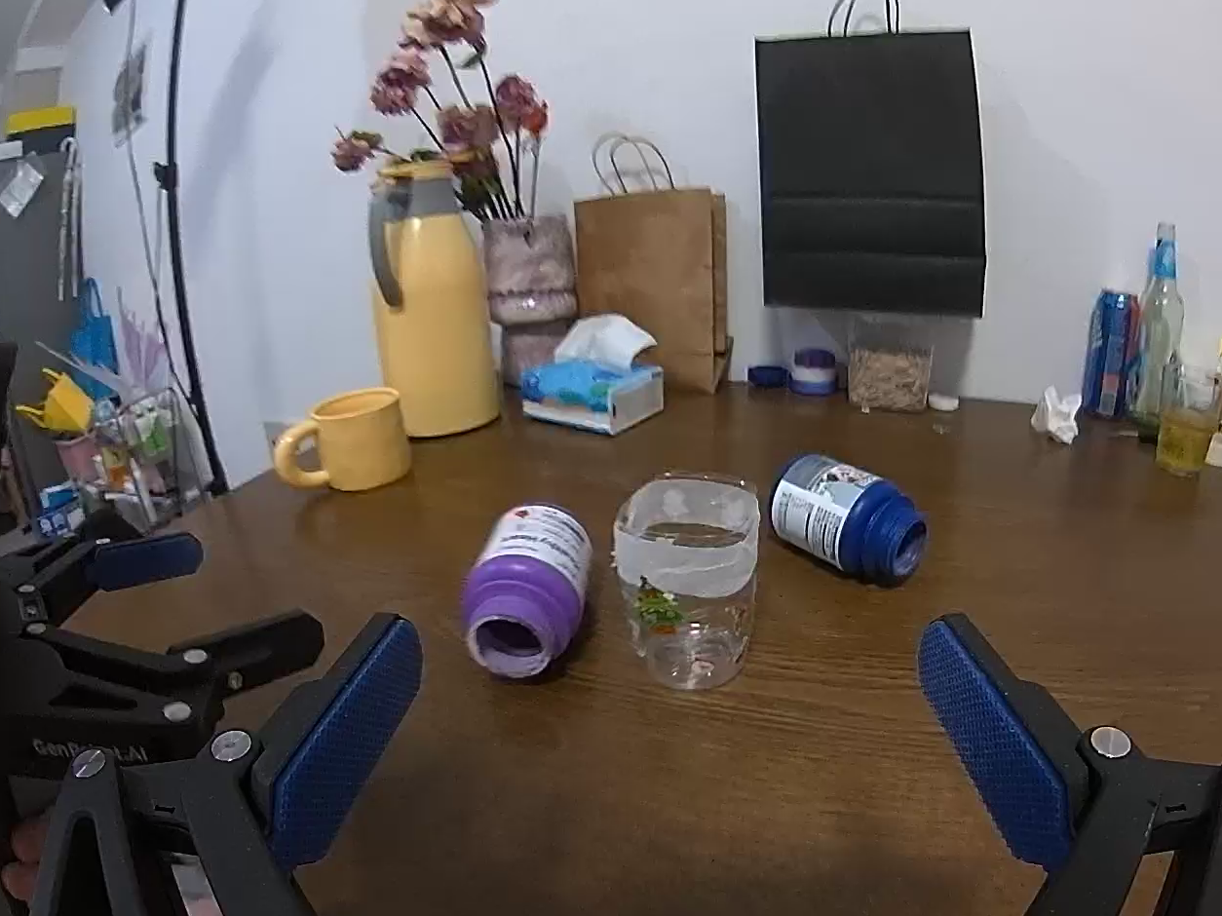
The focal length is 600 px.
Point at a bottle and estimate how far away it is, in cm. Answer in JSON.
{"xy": [527, 588], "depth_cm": 27.7}
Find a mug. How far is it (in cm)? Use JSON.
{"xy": [348, 440], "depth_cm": 49.5}
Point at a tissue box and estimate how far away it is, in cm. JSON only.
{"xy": [591, 385], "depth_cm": 62.7}
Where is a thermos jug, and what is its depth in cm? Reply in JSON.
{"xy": [431, 302], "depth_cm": 59.4}
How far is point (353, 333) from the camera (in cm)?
105.2
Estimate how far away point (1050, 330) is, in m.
0.665
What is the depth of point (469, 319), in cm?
63.2
